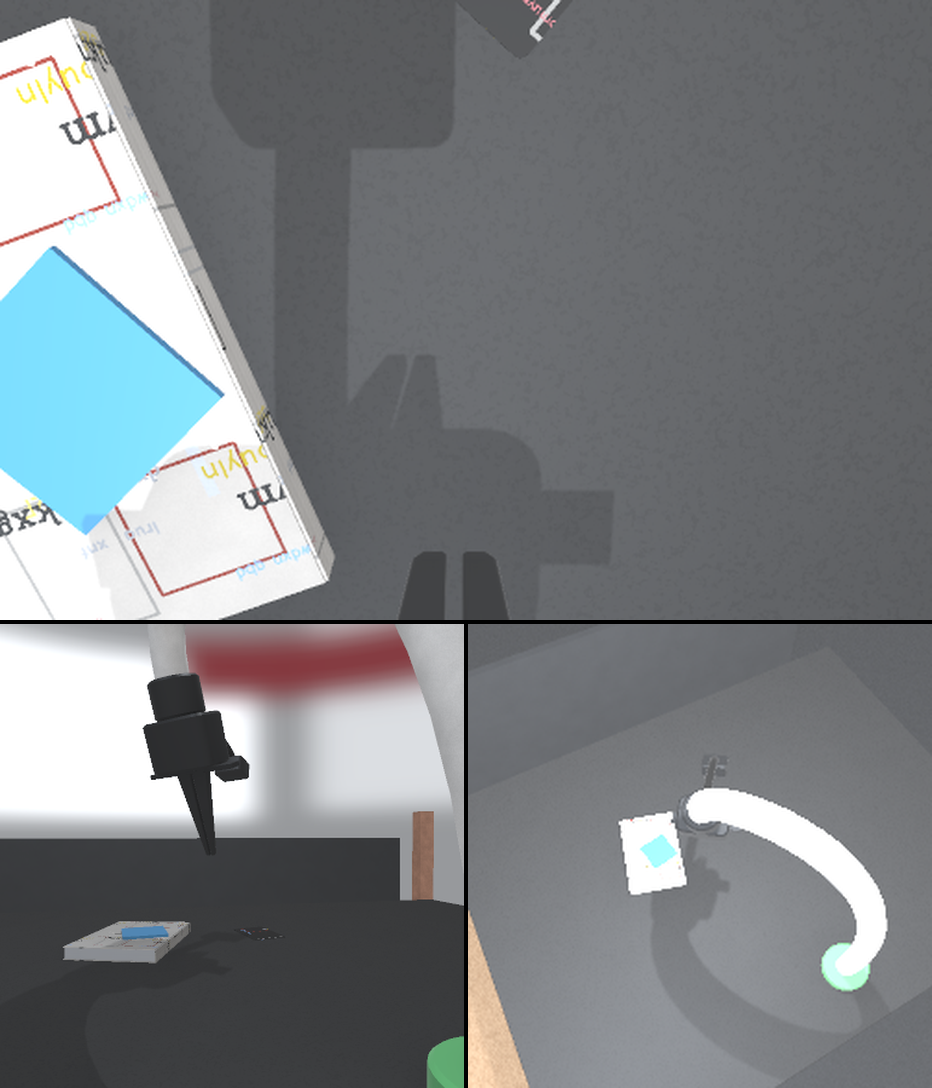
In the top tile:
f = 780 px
<question>Is the tile seen at (69, 390) positioned to the left or right of the gripper in this frame? Answer in JSON.</question>
<answer>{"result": "left"}</answer>
<question>Would moving the gripper 20 cm in its pointing direction leave it still before the tile seen at (69, 390)? Answer in JSON.</question>
<answer>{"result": false}</answer>
